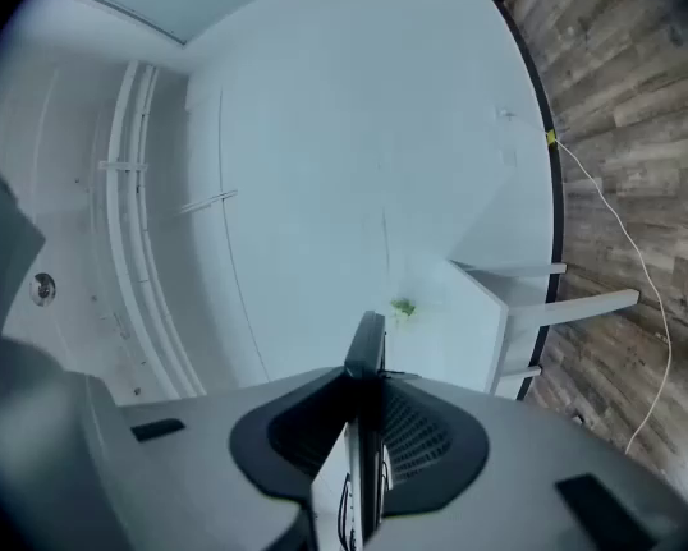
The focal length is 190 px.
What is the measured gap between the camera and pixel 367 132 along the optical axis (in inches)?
37.41

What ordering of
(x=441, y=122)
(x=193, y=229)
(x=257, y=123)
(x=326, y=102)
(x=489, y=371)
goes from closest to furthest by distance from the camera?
(x=489, y=371)
(x=441, y=122)
(x=326, y=102)
(x=257, y=123)
(x=193, y=229)

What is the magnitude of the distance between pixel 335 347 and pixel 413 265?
0.792 metres

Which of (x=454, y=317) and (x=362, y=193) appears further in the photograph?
(x=362, y=193)

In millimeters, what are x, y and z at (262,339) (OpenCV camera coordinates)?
(-682, 531, 1531)

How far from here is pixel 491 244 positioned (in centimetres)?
91.2

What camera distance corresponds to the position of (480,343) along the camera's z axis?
537 mm

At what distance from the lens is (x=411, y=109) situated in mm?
849

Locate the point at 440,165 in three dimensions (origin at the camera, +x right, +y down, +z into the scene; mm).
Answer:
(519, -605, 892)

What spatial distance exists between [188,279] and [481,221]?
2.433m

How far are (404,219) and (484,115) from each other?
0.799 metres

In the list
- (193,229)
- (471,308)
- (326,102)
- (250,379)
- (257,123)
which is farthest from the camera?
(250,379)

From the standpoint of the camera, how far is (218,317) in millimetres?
1635

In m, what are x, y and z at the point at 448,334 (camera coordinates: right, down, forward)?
(0.596, 0.344, 0.996)

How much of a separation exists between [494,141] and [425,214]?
61.0 centimetres

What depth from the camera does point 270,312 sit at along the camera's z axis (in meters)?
1.435

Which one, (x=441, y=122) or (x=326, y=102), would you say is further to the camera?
(x=326, y=102)

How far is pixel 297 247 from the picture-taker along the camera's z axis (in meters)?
1.240

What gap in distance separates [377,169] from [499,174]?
699 millimetres

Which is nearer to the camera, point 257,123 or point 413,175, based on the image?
point 413,175

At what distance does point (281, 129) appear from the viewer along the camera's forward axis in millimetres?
1074

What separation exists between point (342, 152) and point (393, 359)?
1378 mm

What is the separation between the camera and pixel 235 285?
4.832 ft
